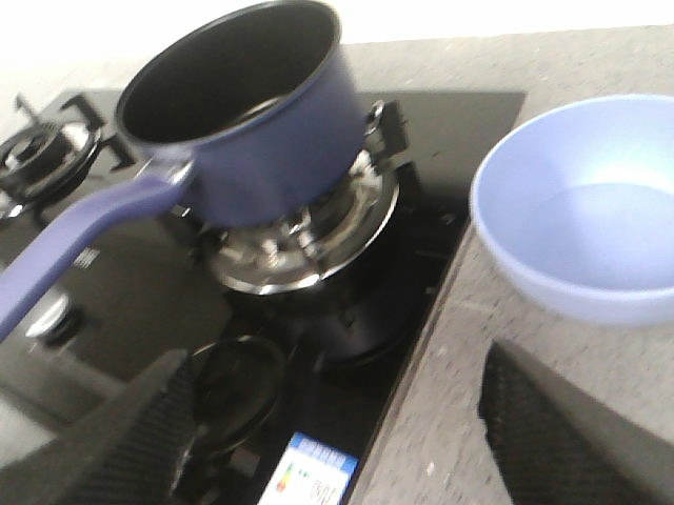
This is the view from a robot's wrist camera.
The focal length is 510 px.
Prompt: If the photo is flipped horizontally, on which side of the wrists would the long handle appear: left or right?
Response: Right

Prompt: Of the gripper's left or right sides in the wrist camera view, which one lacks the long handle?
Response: Right

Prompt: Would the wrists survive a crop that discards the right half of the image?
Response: No

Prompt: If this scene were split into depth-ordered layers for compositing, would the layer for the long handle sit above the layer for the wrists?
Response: No

